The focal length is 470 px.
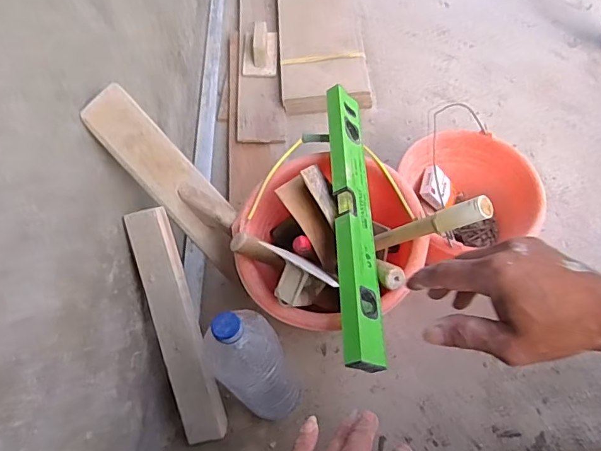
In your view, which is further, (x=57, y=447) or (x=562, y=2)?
(x=562, y=2)

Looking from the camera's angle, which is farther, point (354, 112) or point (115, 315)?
point (354, 112)

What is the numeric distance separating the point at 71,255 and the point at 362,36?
88.7cm

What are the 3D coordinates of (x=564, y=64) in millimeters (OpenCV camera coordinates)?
(619, -380, 1042)

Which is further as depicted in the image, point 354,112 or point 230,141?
point 230,141

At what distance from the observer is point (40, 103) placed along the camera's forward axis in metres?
0.524

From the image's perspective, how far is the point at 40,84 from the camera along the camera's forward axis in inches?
20.79

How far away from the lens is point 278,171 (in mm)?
757

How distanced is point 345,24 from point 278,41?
0.588 feet

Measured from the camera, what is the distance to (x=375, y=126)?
102.6 centimetres

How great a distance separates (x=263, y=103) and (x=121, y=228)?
507 millimetres

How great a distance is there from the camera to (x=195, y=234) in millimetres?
746

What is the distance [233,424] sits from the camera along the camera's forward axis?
0.745 metres

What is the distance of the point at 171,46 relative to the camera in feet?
3.153

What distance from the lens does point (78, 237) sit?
1.872 ft

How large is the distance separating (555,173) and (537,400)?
17.86 inches

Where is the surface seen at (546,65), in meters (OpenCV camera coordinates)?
(0.575, -0.375, 1.042)

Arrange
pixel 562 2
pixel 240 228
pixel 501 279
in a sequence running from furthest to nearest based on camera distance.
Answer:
pixel 562 2 > pixel 240 228 > pixel 501 279

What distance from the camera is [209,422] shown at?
0.708m

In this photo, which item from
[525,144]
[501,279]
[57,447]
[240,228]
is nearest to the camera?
[501,279]

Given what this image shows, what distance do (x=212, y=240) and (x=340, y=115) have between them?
0.281 m

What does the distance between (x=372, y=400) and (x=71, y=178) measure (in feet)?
1.724

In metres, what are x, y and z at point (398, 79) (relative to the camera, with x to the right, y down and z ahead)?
(0.236, -0.348, 1.100)
